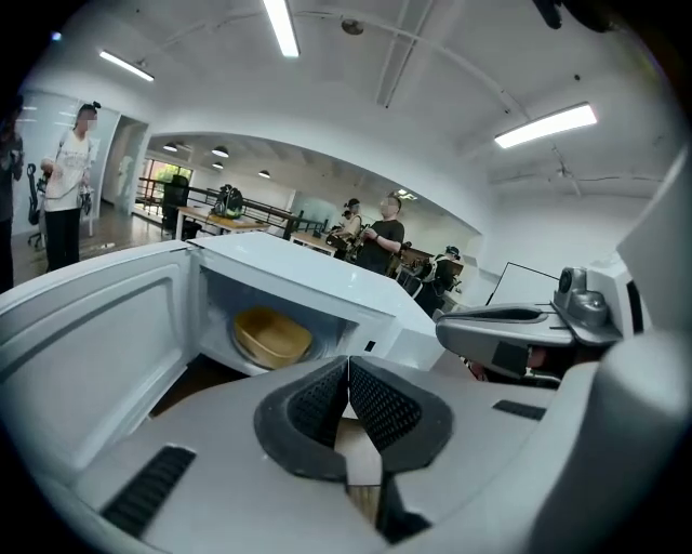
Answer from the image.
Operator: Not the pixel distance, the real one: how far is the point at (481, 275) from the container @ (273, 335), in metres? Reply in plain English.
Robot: I get 3.61 m.
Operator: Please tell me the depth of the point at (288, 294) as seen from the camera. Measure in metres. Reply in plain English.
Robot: Approximately 0.23 m.
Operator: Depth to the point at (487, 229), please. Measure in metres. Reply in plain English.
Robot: 2.67 m, roughly.
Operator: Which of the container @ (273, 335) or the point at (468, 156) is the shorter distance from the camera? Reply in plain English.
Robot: Pretty sure it's the container @ (273, 335).
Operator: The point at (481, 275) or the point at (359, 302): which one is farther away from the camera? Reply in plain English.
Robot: The point at (481, 275), it's more distant.
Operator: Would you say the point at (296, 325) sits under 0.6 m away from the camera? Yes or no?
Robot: Yes.
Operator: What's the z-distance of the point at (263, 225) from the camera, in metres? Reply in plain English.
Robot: Estimated at 2.23 m.
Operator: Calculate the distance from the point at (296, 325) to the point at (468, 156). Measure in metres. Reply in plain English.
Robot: Around 3.63 m.
